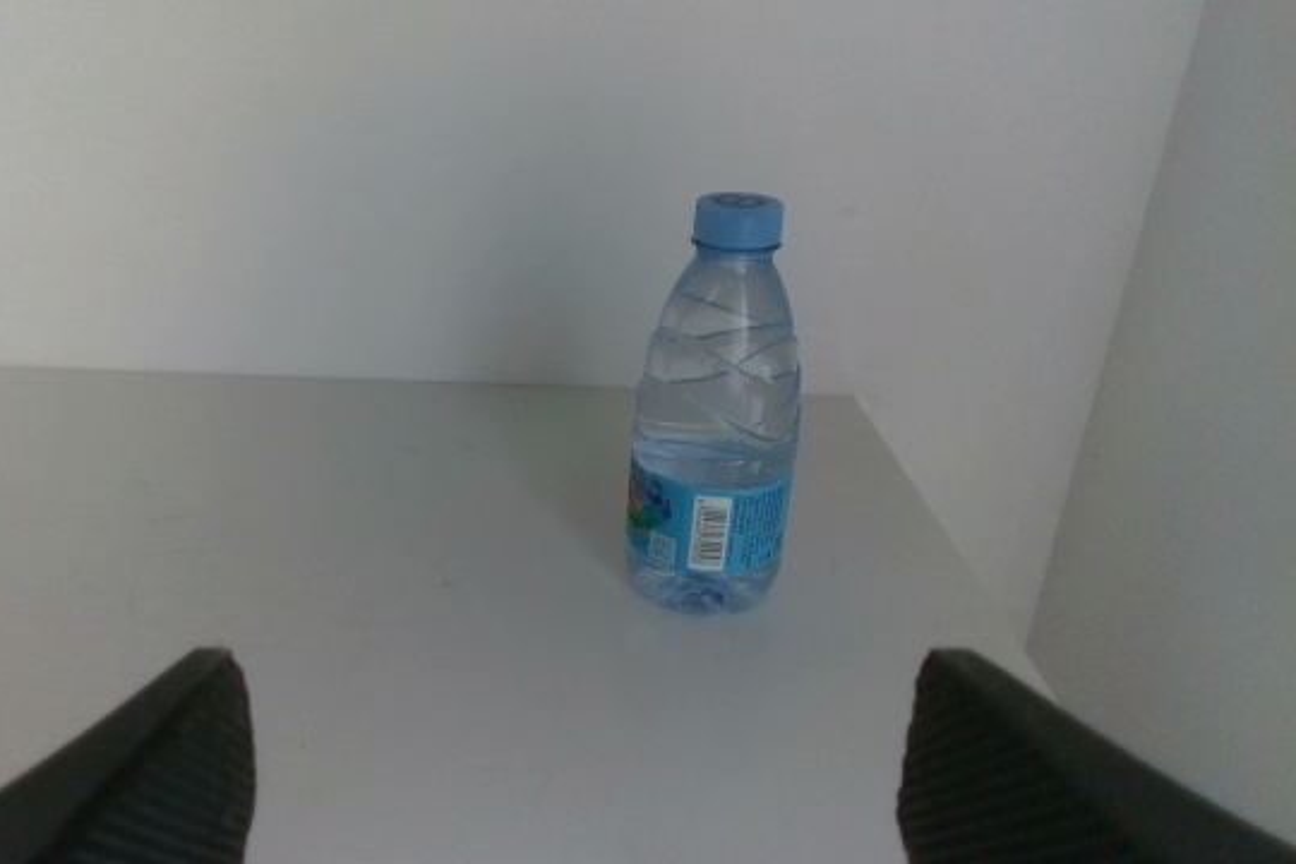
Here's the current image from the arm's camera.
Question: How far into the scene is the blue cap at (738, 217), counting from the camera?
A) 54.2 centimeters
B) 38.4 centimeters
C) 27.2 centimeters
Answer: B) 38.4 centimeters

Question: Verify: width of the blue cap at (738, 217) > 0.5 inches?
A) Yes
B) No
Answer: A) Yes

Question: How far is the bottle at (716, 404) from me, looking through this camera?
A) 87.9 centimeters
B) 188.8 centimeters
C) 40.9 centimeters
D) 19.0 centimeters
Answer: C) 40.9 centimeters

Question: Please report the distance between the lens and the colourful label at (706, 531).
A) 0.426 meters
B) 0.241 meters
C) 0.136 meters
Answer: A) 0.426 meters

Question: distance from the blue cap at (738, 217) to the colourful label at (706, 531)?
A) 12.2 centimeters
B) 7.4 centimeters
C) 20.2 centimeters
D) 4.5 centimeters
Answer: A) 12.2 centimeters

